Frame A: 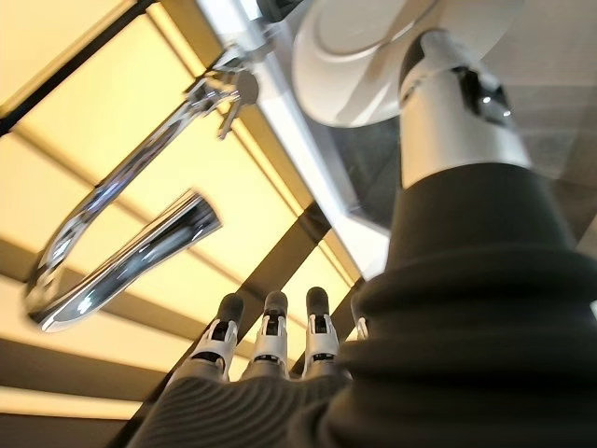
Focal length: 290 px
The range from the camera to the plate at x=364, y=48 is 243 millimetres.
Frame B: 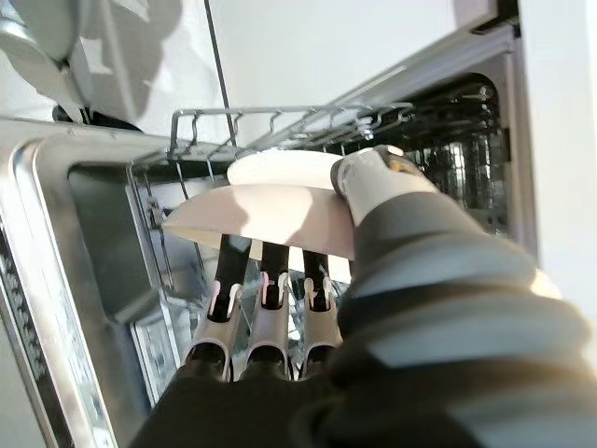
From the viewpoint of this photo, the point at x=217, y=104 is 800 millimetres away.
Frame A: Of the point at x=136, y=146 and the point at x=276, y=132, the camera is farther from the point at x=276, y=132.
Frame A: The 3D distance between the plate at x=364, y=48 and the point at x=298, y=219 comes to 472 millimetres.
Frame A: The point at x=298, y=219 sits 694 millimetres from the camera.
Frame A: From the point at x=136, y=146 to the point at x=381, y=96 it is 348 millimetres.
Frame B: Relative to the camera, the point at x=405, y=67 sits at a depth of 333 millimetres.
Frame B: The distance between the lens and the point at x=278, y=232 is 101 millimetres.
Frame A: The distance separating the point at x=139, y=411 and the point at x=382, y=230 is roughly 653 millimetres.
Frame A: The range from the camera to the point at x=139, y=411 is 618 millimetres.
